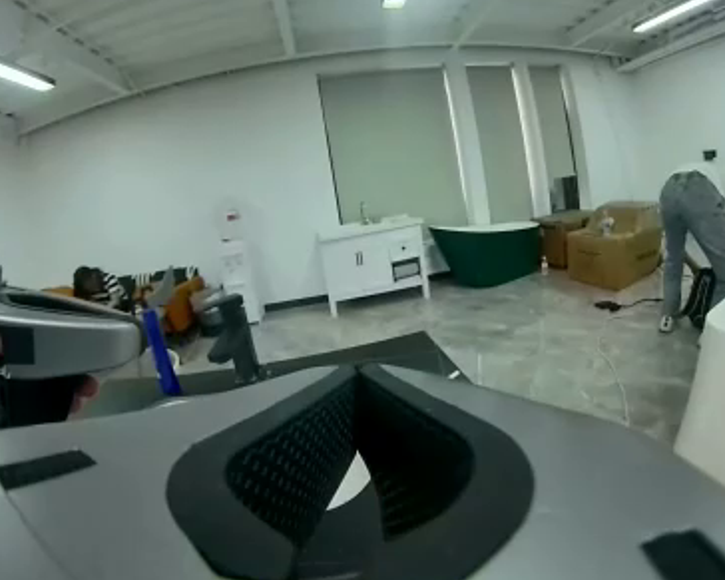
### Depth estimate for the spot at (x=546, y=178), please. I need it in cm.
Somewhere near 321.5 cm.

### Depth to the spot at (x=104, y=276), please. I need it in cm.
I'd say 234.1 cm.

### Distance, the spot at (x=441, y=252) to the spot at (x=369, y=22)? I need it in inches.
Roughly 97.9 in.

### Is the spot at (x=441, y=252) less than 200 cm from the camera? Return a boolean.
False

